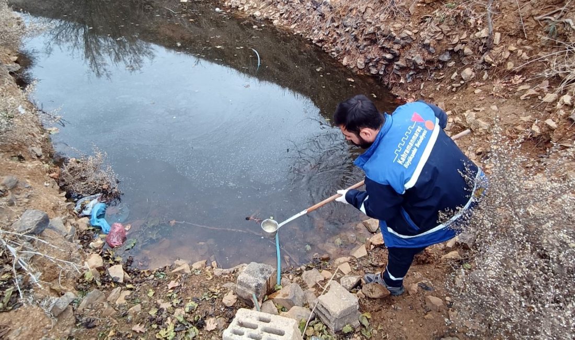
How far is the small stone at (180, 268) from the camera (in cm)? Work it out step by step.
Edges: (171, 271), (190, 272)
Actual span ~ 19.6 cm
Apparent span = sqrt((190 - 171)**2 + (272 - 271)**2) = 19 px
Focal length ~ 320 px
Depth = focal length * actual span / apparent span = 320 * 19.6 / 19 = 330.1 cm
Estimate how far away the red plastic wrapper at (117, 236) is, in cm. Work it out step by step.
Edges: (115, 222), (115, 247)
Actual span ~ 26.5 cm
Apparent span = 247 - 222 = 25 px
Depth = focal length * actual span / apparent span = 320 * 26.5 / 25 = 339.2 cm
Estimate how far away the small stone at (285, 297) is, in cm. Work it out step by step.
Edges: (274, 302), (299, 285)
Actual span ~ 24.9 cm
Apparent span = sqrt((299 - 274)**2 + (302 - 285)**2) = 30 px
Depth = focal length * actual span / apparent span = 320 * 24.9 / 30 = 265.6 cm
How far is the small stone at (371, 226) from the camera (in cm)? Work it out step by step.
Edges: (362, 223), (378, 223)
Actual span ~ 18.6 cm
Apparent span = 378 - 362 = 16 px
Depth = focal length * actual span / apparent span = 320 * 18.6 / 16 = 372.0 cm
